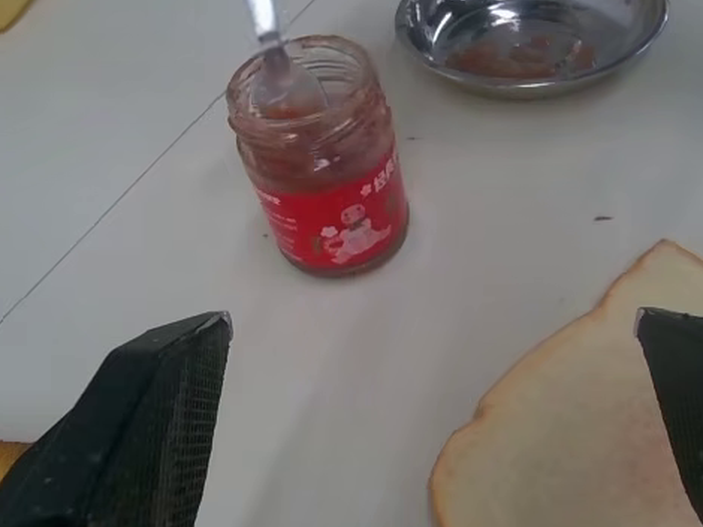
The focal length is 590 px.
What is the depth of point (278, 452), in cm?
20.1
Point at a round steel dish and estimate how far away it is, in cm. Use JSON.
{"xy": [648, 26], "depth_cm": 29.7}
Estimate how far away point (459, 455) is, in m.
0.180
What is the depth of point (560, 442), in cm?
17.8
